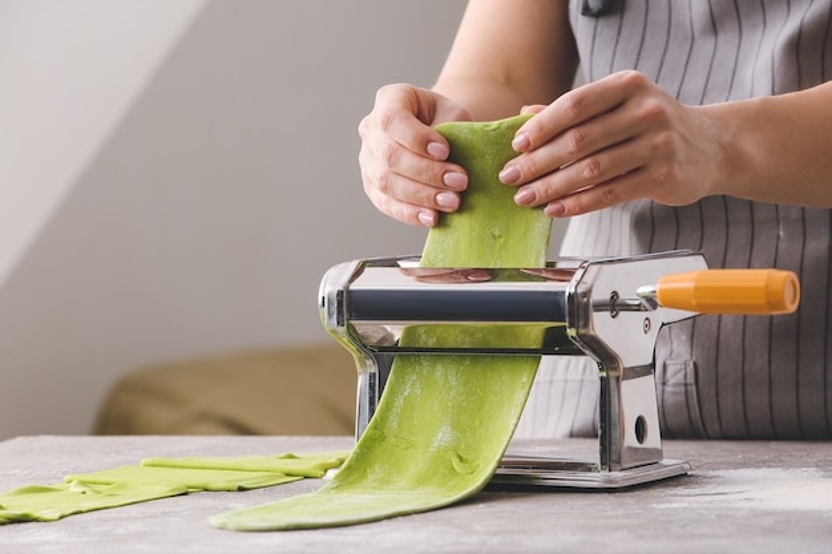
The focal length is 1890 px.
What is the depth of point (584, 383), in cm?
154.8
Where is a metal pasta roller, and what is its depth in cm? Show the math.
Location: (572, 327)
Opposite edges: (324, 319), (795, 307)
Size in the image = sqrt((795 - 324)**2 + (319 - 307)**2) = 471 px
Physical size ~ 30.2 cm
Depth = focal length * physical size / size in the image = 1890 * 30.2 / 471 = 121.2 cm
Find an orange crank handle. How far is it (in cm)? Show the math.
Location: (730, 291)
Opposite edges: (655, 291), (799, 292)
Size in the image = sqrt((799 - 655)**2 + (292 - 291)**2) = 144 px
Physical size ~ 8.4 cm
Depth = focal length * physical size / size in the image = 1890 * 8.4 / 144 = 110.2 cm
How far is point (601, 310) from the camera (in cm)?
118.8
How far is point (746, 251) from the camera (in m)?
1.490
